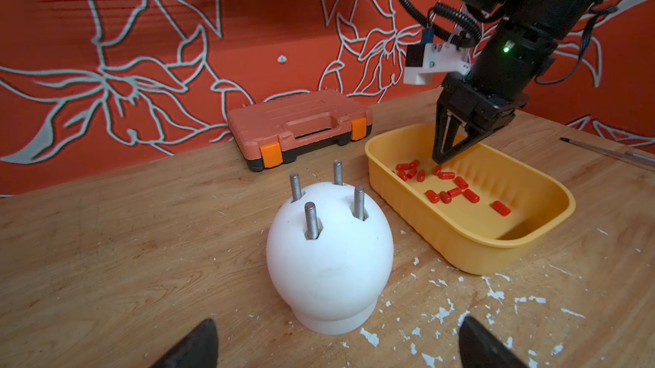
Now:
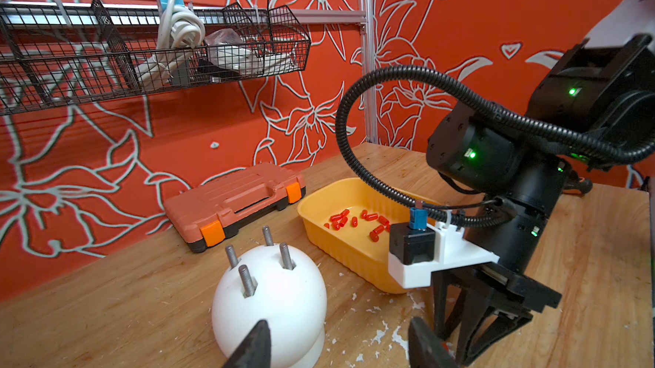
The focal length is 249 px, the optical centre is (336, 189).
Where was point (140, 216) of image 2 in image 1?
[205, 123]
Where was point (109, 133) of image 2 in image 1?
[180, 26]
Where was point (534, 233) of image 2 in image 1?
moved
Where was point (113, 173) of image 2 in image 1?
[183, 72]
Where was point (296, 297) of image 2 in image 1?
[364, 254]
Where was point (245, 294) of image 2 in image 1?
[308, 235]
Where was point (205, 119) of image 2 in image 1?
[276, 26]
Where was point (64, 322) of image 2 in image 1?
[137, 207]
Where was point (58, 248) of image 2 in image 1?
[135, 138]
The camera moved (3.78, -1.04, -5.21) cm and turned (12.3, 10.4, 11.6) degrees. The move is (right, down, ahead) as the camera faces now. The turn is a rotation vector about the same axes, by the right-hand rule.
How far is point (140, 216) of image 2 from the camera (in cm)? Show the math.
Match in image 1: (205, 123)
Lens distortion: small
Corrected for the turn = (205, 123) rotated by (-12.3, -10.4, -11.6) degrees = (138, 208)
Parallax in y = 208 - 216 = -8 px, too small to triangulate
Depth ≈ 54.0 cm
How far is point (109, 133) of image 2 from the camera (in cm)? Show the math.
Match in image 1: (180, 26)
Lens distortion: small, but non-square pixels can throw off triangulation
Depth ≈ 48.3 cm
